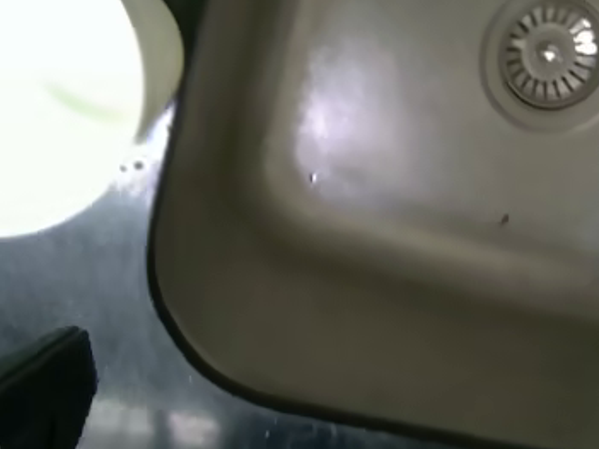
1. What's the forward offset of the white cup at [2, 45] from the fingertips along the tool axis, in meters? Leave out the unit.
0.045
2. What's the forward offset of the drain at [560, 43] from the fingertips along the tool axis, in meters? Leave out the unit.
0.337
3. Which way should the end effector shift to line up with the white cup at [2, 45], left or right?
left
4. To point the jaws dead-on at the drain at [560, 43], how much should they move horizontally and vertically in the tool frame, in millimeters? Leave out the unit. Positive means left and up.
[-139, -35]
